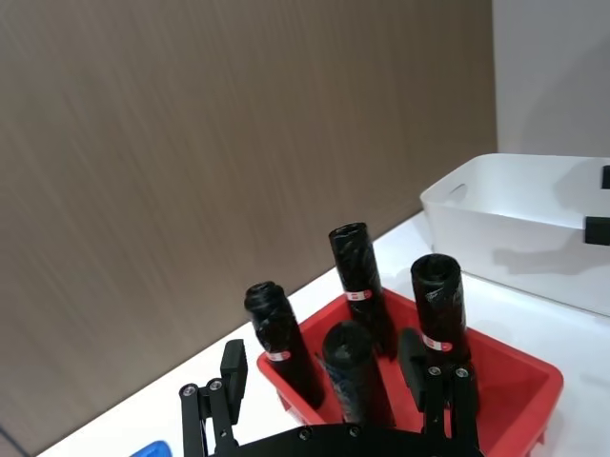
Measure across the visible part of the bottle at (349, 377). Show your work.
True size ≈ 3.7 cm
Opposite edges: (332, 383), (378, 370)
Apparent size = sqrt((378 - 332)^2 + (383 - 370)^2) = 48 px
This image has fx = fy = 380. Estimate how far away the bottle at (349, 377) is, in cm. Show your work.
Depth = focal length * true size / apparent size = 380 * 3.7 / 48 = 29.3 cm
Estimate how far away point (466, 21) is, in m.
0.715
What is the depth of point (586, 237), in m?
0.258
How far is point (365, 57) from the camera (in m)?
0.608
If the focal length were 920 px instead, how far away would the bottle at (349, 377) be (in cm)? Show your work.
Depth = focal length * true size / apparent size = 920 * 3.7 / 48 = 70.9 cm
